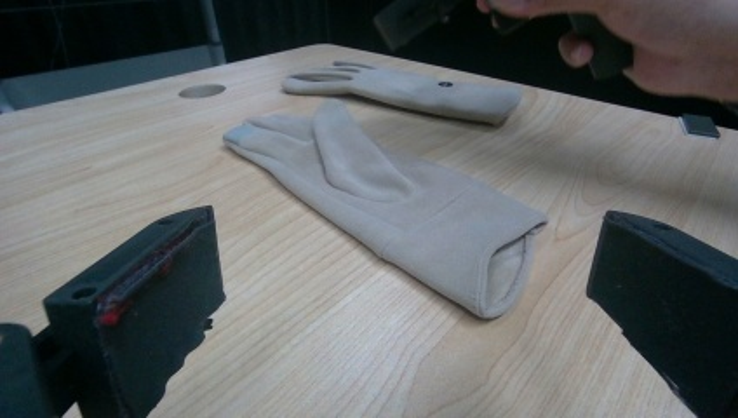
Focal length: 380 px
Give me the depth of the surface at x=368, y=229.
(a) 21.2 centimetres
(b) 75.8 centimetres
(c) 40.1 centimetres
a
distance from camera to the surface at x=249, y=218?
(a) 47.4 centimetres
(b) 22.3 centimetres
b
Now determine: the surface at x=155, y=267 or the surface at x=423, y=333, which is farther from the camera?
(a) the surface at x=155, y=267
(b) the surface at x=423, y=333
b
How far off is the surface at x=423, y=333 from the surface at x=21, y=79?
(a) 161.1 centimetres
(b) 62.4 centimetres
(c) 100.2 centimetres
a
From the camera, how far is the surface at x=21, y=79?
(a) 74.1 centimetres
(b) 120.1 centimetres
b
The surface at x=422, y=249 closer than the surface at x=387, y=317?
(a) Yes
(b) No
b
